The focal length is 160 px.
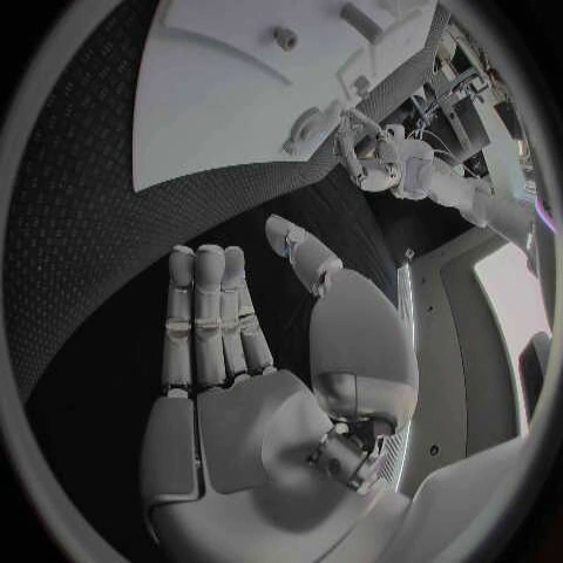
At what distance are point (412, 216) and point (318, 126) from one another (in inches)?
106.21

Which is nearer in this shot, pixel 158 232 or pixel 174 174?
pixel 174 174

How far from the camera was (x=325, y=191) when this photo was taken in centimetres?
146.9

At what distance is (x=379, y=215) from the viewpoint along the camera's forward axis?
215.5 cm

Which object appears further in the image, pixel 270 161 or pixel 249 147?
pixel 270 161

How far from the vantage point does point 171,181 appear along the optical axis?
0.13 m

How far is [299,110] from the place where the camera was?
0.17 metres

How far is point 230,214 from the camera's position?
0.33 m

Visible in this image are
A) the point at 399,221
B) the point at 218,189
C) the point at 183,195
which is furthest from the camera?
the point at 399,221

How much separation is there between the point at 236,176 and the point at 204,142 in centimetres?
10.5

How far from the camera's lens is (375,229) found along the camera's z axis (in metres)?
2.09

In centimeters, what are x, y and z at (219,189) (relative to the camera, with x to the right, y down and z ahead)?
(-9.1, -11.6, 22.3)

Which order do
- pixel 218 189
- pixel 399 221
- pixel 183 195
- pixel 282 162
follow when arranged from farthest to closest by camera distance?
pixel 399 221, pixel 282 162, pixel 218 189, pixel 183 195

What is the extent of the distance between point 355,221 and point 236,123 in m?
1.93

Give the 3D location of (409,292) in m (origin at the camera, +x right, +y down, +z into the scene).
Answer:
(2.120, 0.150, 1.993)

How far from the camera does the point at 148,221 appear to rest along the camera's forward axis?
0.15 metres

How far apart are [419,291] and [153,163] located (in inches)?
115.58

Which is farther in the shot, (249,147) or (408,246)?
(408,246)

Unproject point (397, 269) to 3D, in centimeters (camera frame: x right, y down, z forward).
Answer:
(219.6, -17.4, 240.3)

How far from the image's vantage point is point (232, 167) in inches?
7.83

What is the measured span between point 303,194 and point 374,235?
142.9 centimetres

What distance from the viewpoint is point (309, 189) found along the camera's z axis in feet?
4.22

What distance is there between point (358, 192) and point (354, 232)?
77.8cm
